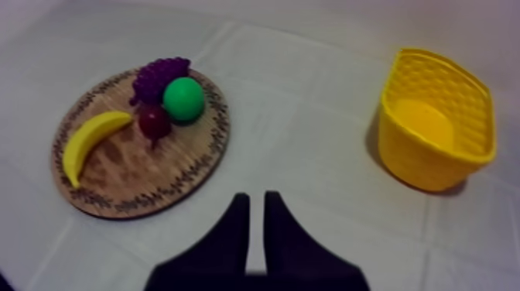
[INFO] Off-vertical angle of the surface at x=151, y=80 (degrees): 71
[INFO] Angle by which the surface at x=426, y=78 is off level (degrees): 84
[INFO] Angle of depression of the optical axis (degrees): 53
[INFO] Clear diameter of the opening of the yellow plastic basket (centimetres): 21
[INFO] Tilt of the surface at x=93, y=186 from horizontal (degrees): 11
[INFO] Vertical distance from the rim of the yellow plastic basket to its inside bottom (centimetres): 10
